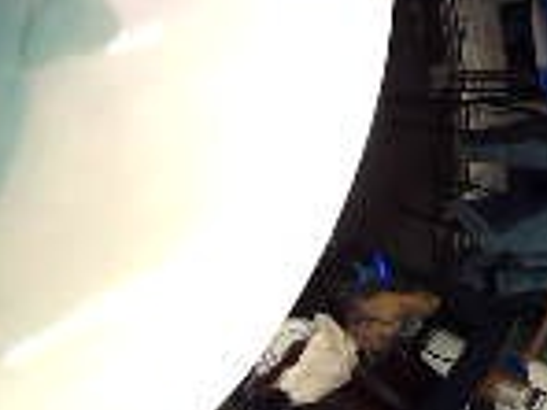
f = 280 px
What depth would a depth sensor at the camera report for the surface at (138, 360)? No need to be exact. Say it as you would aloud.

twelve centimetres

What depth would a depth sensor at the camera report for the surface at (120, 182)? No need to be exact. Say it as you would aloud.

ten centimetres

What depth would a depth sensor at the camera report for the surface at (101, 330)? No need to be exact. Say it as you would aloud.

eleven centimetres

What depth would a depth sensor at the camera report for the surface at (46, 319)? No need to be exact. Say it as you would aloud.

nine centimetres

What depth would a depth sensor at the camera report for the surface at (53, 345)? No need to be exact. Say it as you would aloud.

ten centimetres

What depth would a depth sensor at the camera report for the surface at (190, 57)? No need to be exact. Say it as you would aloud.

ten centimetres

What's the distance from my viewpoint to the surface at (86, 330)? No need to be exact. Say it as you would aloud.

ten centimetres

